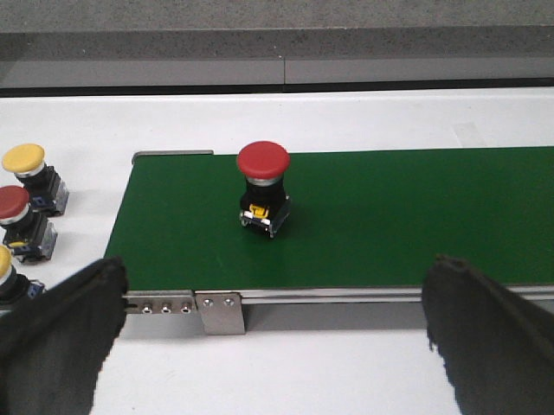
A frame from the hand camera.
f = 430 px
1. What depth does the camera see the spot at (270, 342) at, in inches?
Looking through the camera, the spot at (270, 342) is about 14.1 inches away.
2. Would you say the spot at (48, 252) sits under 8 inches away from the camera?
No
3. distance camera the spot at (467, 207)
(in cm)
The spot at (467, 207) has a depth from the camera of 36.4 centimetres.
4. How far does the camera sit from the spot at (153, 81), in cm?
In camera coordinates, the spot at (153, 81) has a depth of 58.7 centimetres.
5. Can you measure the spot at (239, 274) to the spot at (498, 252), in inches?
Taking depth into account, the spot at (239, 274) and the spot at (498, 252) are 7.9 inches apart.
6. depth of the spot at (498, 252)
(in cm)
The spot at (498, 252) has a depth from the camera of 33.3 centimetres.
